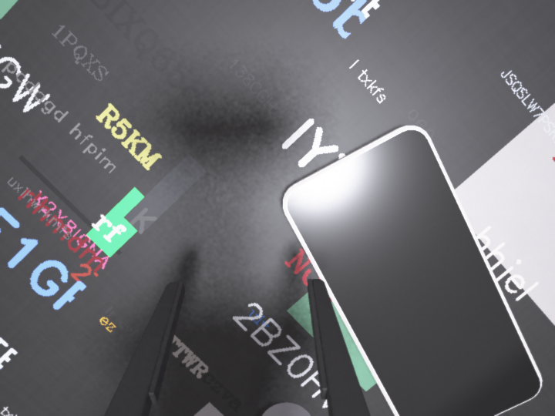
Input: depth of the phone seen at (x=412, y=280)
A: 8.2 centimeters
B: 17.9 centimeters
C: 3.8 centimeters
Output: B
Input: Work out how far point (x=126, y=219) is from the camera's viewpoint.
A: 18.2 centimeters
B: 33.0 centimeters
Output: A
Input: How much distance separates the camera from point (x=250, y=35)?
A: 8.0 centimeters
B: 3.8 centimeters
C: 1.8 centimeters
D: 16.9 centimeters
Output: D
Input: How far is it from the phone seen at (x=412, y=280) over to point (x=236, y=119)?
A: 11.3 centimeters
B: 18.4 centimeters
Output: A
Input: Find the distance between point (x=483, y=404) and the camera.
A: 18.9 centimeters
B: 28.3 centimeters
C: 42.4 centimeters
Output: A
Input: depth from camera for point (x=115, y=48)
A: 17.0 centimeters
B: 9.4 centimeters
Output: A
Input: What's the range from the camera to point (x=465, y=85)?
A: 9.3 centimeters
B: 5.0 centimeters
C: 2.7 centimeters
D: 17.3 centimeters
Output: D
